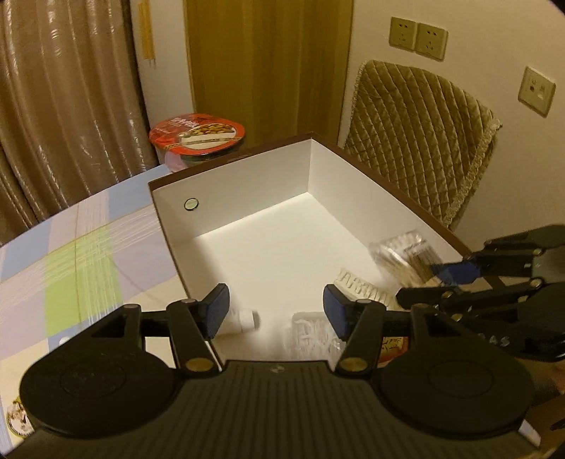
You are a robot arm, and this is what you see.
Operator: Tell me the distance from the camera to the spot at <195, 117>. Answer in a sentence.
Robot: In camera coordinates, the spot at <195, 117> has a depth of 0.469 m.
Operator: Which one is more in the foreground, the spot at <325, 263> or the spot at <321, 324>? Answer in a sentence.
Robot: Measured from the camera, the closer of the spot at <325, 263> and the spot at <321, 324> is the spot at <321, 324>.
Operator: Which would the camera see as farther away: the spot at <75, 82> or the spot at <121, 235>? Answer in a sentence.
Robot: Between the spot at <75, 82> and the spot at <121, 235>, the one lying at greater depth is the spot at <75, 82>.
